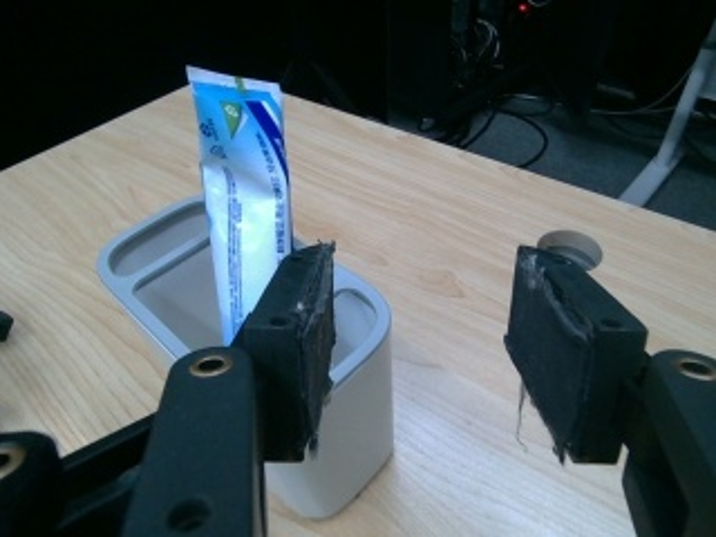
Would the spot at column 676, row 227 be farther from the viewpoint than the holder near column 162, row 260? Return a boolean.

True

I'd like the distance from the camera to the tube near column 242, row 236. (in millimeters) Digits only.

225

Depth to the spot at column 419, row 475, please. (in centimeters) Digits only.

26.3

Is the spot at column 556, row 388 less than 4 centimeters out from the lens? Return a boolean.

False

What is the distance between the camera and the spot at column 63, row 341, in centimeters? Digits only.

36.0

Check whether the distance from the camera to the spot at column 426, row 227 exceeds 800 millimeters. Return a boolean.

False

